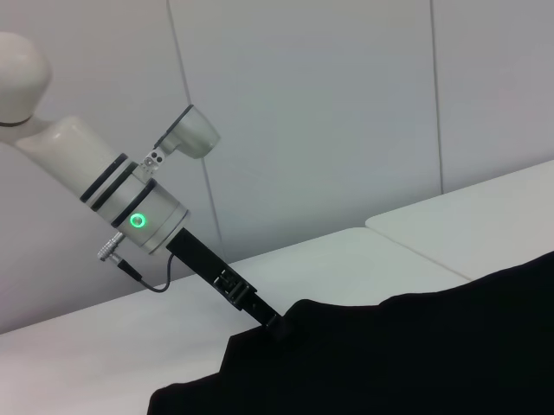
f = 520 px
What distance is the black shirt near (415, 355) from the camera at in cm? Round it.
About 48 centimeters
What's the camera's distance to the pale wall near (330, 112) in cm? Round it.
About 82 centimeters
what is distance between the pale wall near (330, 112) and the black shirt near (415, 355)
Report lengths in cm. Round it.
About 44 centimeters
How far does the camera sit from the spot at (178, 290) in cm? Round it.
About 72 centimeters
